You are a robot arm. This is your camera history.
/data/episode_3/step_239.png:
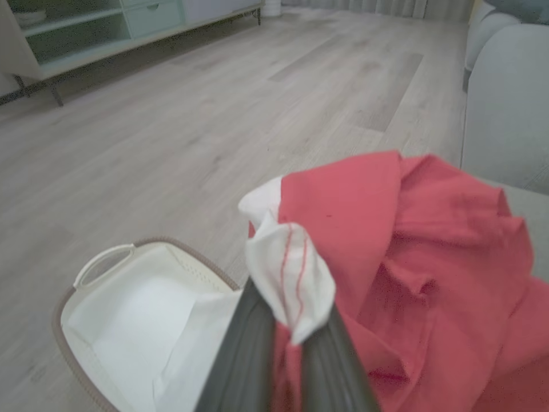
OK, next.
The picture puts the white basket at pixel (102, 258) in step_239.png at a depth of 510 mm.
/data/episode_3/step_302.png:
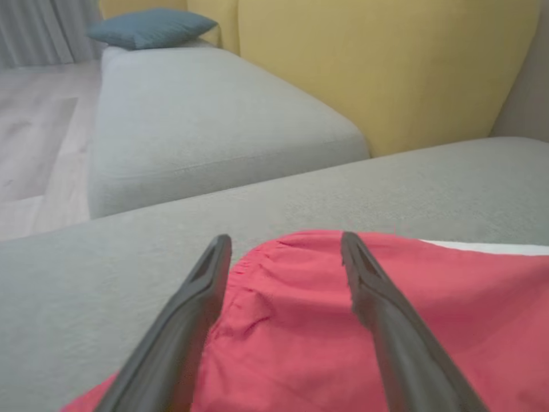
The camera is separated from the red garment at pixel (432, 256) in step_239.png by 125 mm.
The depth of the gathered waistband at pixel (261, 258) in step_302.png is 175 mm.
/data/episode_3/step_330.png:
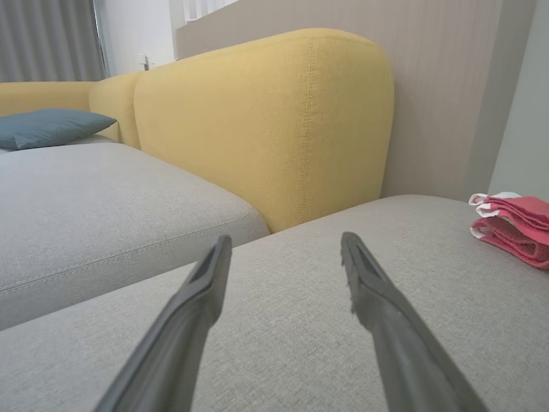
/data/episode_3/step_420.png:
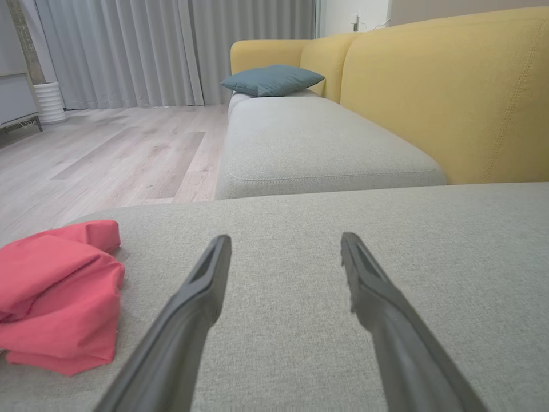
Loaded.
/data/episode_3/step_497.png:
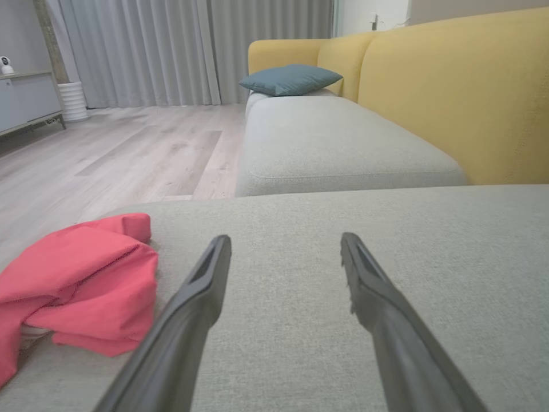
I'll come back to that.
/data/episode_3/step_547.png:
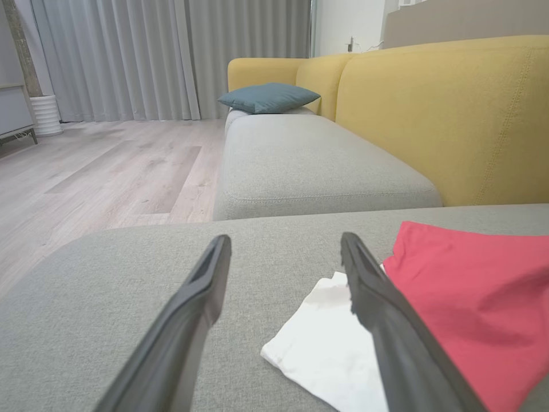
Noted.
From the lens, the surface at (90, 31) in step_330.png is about 2840 mm away.
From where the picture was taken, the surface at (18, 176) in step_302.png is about 1084 mm away.
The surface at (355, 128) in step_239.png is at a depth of 1158 mm.
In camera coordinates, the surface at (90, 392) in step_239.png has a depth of 351 mm.
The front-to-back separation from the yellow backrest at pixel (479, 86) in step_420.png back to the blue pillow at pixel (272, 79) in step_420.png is 1012 mm.
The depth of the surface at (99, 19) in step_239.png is 1573 mm.
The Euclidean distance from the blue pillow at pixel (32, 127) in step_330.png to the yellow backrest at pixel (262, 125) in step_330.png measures 1180 mm.
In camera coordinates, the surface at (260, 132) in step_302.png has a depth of 541 mm.
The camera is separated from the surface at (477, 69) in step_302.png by 521 mm.
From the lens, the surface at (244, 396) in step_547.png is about 197 mm away.
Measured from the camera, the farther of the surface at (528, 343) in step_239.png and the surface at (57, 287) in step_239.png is the surface at (57, 287) in step_239.png.
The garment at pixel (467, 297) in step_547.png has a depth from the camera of 206 mm.
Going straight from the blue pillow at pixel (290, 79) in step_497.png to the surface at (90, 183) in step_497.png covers 1217 mm.
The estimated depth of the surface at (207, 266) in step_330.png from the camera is 90 mm.
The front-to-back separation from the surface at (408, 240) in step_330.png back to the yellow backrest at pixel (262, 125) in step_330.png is 243 mm.
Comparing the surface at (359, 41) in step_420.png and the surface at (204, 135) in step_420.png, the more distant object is the surface at (204, 135) in step_420.png.
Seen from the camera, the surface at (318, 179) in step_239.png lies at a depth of 154 mm.
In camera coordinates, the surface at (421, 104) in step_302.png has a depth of 547 mm.
